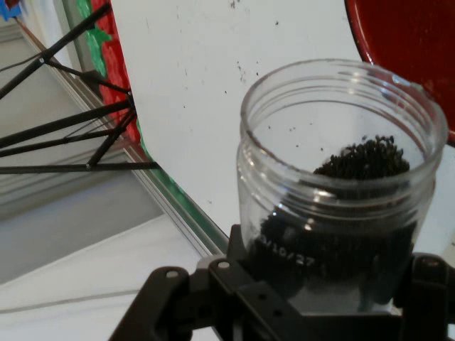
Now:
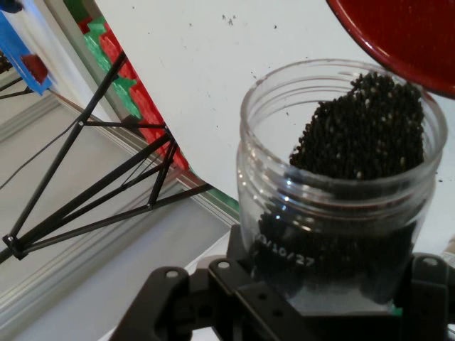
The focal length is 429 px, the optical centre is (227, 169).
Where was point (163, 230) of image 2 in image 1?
[94, 195]
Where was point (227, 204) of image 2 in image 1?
[167, 188]
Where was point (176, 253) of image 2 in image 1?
[101, 221]
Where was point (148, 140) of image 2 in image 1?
[106, 101]
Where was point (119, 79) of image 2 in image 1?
[94, 30]
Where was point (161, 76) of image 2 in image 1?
[143, 39]
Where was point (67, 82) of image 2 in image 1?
[37, 16]
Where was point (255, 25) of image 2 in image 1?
[258, 16]
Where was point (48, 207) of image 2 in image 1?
out of view
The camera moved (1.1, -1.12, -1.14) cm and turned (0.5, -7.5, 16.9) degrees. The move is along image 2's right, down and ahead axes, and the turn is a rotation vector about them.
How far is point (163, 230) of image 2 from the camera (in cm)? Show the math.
In image 1: (94, 195)
Lens distortion: small
Corrected for the turn = (94, 195) rotated by (-0.5, 7.5, -16.9) degrees = (166, 226)
Shift in y = 226 - 230 = -4 px, too small to triangulate
Depth ~ 119.2 cm
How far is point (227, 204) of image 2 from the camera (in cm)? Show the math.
In image 1: (167, 188)
Lens distortion: small
Corrected for the turn = (167, 188) rotated by (-0.5, 7.5, -16.9) degrees = (231, 200)
Shift in x = 231 - 227 = 4 px, too small to triangulate
Depth ~ 104.3 cm
